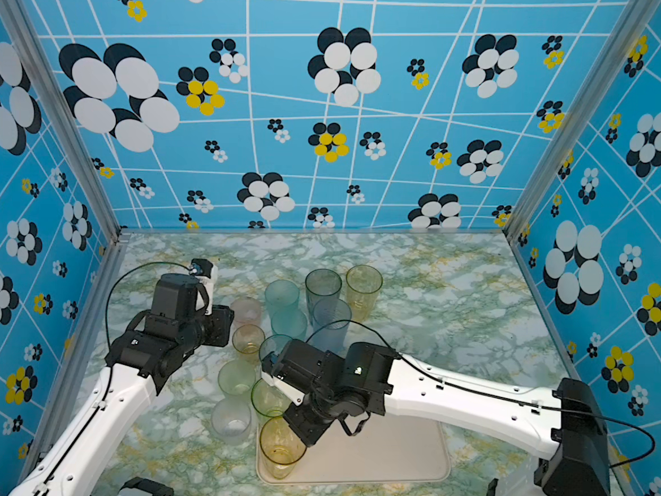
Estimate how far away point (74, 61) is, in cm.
89.2
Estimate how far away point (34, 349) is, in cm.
90.3
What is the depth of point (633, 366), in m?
0.843
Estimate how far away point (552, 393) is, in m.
0.447
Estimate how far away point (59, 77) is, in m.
0.914
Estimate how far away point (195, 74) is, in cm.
92.3
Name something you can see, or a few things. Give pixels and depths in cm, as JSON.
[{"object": "grey tall glass", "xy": [329, 283], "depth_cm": 94.7}]
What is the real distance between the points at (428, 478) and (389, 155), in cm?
75.1
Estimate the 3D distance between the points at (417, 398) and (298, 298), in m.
0.489
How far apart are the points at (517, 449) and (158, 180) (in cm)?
105.8
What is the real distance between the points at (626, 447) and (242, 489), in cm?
79.9
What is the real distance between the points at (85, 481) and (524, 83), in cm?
109.2
